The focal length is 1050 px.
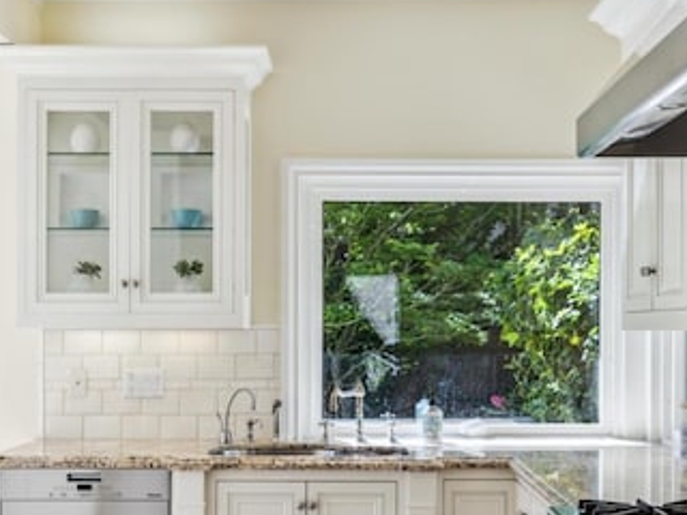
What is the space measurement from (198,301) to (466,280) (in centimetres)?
116

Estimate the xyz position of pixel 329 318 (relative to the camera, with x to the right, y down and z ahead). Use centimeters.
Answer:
(-6, 26, 438)

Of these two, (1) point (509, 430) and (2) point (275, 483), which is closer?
(2) point (275, 483)

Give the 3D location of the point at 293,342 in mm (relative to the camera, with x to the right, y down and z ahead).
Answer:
(-206, 349, 4283)

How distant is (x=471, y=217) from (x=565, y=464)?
4.29ft

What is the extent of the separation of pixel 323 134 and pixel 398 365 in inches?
39.8

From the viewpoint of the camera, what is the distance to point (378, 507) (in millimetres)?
3614

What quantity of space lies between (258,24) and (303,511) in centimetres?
199

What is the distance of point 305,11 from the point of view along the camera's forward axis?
14.3ft

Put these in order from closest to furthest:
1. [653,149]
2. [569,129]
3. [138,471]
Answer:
[653,149]
[138,471]
[569,129]

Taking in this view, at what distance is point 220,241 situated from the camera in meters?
4.01

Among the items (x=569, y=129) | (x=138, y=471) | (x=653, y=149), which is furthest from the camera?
(x=569, y=129)

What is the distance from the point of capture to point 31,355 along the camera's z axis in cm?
429

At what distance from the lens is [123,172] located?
402 centimetres

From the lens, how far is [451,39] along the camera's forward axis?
4.35 metres

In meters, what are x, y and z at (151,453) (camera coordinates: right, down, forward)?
(-0.68, 0.70, 3.68)

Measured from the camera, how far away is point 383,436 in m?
4.29

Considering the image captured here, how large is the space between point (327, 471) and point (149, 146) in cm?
141

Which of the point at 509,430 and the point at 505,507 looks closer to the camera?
the point at 505,507

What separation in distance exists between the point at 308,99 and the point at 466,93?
650 millimetres

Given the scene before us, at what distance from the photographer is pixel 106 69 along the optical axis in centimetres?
403

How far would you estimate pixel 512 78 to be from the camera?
171 inches
